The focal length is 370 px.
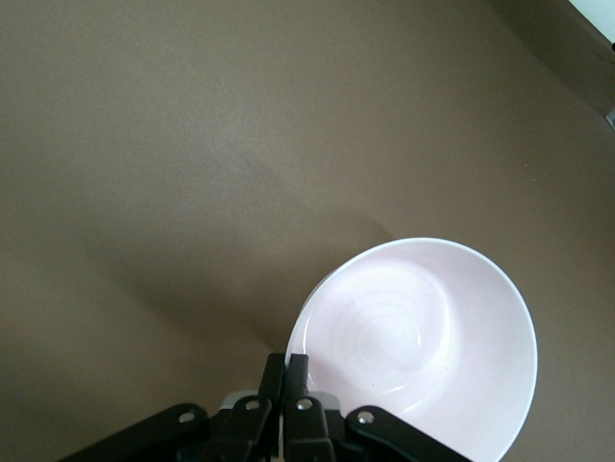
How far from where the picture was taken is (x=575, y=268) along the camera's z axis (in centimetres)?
30.7

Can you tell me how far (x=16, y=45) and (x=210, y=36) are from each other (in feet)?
0.368

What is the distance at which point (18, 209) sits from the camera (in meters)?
0.223

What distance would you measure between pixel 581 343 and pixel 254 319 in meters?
0.276

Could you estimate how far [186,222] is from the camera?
0.799 feet

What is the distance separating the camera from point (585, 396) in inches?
12.42

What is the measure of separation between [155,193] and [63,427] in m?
0.159

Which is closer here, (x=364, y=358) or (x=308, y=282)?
(x=364, y=358)

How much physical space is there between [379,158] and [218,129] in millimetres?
113

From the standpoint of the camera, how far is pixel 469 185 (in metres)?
0.283

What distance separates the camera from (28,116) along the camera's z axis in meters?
0.222

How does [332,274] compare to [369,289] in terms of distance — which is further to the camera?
[369,289]

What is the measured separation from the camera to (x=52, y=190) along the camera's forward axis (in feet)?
0.742

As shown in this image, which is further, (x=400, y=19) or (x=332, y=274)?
(x=400, y=19)

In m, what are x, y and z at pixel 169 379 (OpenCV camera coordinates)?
(-0.094, 0.096, 0.246)

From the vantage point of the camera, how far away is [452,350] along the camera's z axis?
0.657 feet

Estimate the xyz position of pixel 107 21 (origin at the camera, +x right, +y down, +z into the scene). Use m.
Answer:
(-0.126, -0.132, 0.228)

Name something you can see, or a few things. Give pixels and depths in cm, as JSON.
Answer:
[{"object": "pale pink bowl", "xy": [423, 346], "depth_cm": 20.6}]
